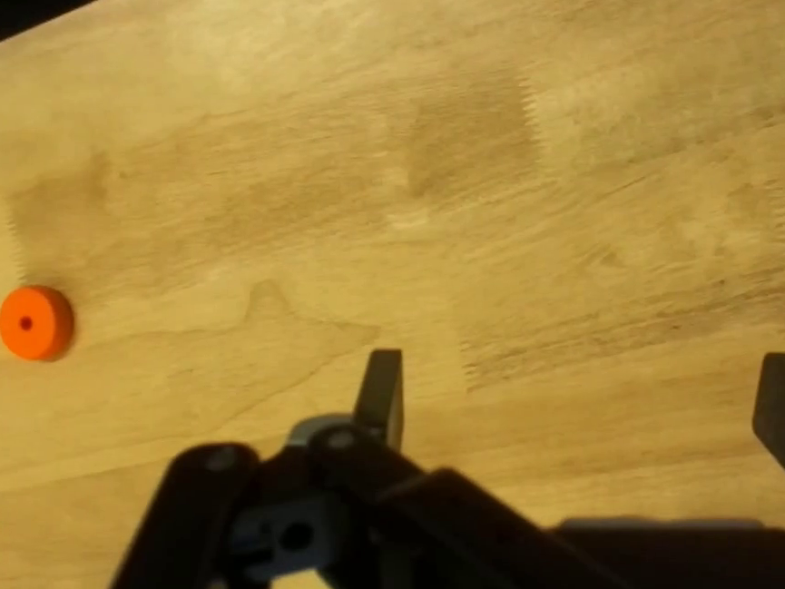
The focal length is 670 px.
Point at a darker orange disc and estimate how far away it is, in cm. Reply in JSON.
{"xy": [34, 309], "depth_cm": 32.8}
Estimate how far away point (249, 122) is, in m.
0.30
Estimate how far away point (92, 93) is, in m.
0.33
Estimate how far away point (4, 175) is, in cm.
34.3
